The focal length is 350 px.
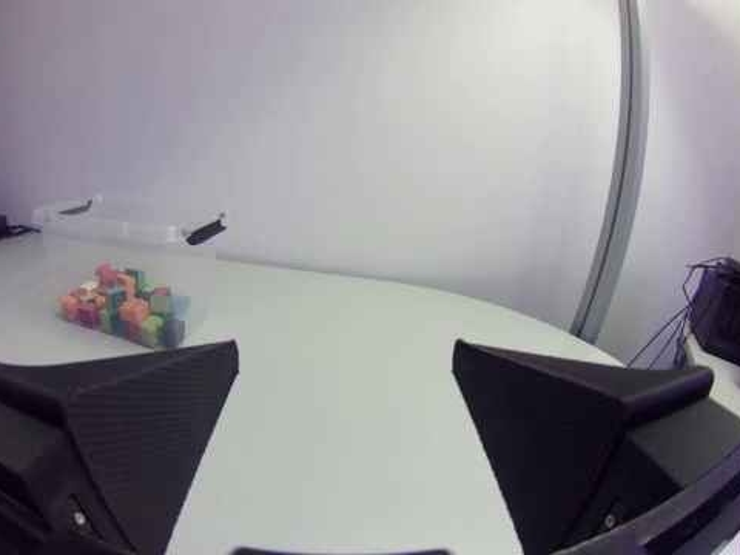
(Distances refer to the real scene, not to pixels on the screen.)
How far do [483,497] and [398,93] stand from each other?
0.747 meters

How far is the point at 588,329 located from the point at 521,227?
0.306 m

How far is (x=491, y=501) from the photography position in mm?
274

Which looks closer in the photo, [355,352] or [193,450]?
[193,450]

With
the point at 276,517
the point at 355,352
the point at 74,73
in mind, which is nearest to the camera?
the point at 276,517

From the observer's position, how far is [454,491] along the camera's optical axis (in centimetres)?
28.6

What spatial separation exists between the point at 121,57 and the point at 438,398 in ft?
3.374

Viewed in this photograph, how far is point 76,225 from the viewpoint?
0.320 m

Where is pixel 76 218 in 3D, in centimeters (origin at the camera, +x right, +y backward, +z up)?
(-36.8, -32.2, 7.0)

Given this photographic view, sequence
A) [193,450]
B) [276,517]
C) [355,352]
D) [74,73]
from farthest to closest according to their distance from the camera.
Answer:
1. [74,73]
2. [355,352]
3. [276,517]
4. [193,450]

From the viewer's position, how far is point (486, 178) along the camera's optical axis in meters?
0.774

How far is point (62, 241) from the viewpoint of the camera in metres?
0.344

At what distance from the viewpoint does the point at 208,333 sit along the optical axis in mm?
478

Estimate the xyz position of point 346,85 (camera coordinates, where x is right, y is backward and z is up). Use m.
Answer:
(-0.048, -0.684, 0.419)

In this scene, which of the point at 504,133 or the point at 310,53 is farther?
the point at 504,133

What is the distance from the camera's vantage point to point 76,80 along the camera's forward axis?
0.591 m

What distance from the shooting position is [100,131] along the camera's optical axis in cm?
65.8

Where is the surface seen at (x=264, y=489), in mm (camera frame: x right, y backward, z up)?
(-89, -258, -188)

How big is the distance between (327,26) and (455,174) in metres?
0.451

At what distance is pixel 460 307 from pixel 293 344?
15.05 inches

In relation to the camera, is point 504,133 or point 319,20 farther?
point 504,133

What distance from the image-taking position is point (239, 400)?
36.3 cm

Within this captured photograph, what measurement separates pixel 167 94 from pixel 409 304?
74.5 centimetres
